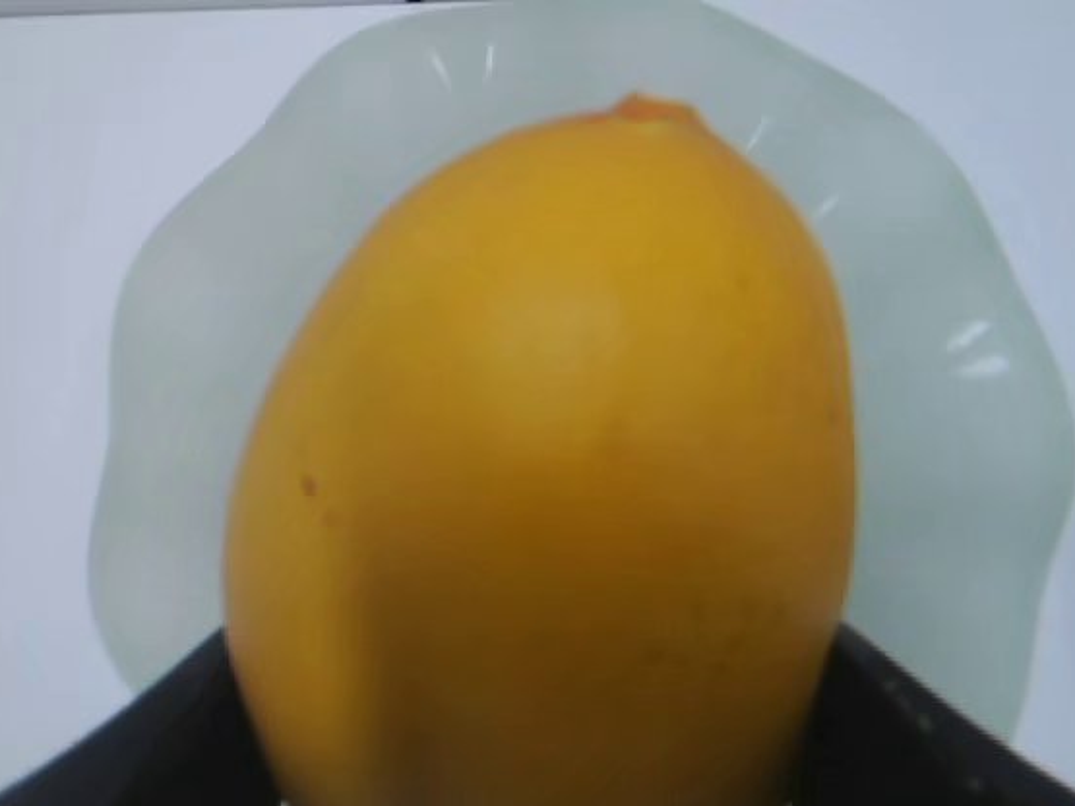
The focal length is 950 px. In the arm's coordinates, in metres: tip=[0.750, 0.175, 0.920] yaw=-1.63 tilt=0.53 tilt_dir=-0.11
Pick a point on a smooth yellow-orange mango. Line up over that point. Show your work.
Smooth yellow-orange mango: at (541, 543)
Where the gripper would land: (535, 713)
Gap right in the image ≈ -0.002 m
Gap up in the image ≈ 0.019 m
Image right, in the arm's axes = (cos(yaw), sin(yaw)) = (cos(-1.63), sin(-1.63)) = (-0.059, -0.998)
Image up, in the arm's axes = (-sin(yaw), cos(yaw)) = (0.998, -0.059)
Move = gap right * image right + gap up * image up = -0.002 * (-0.059, -0.998) + 0.019 * (0.998, -0.059) = (0.019, 0.001) m
Target = tip + move = (0.750, 0.175) + (0.019, 0.001) = (0.769, 0.176) m
Length of the move = sqrt(0.019^2 + 0.001^2) = 0.019 m
Lined up to begin with (within 0.02 m)? 0.019 < 0.02, so yes
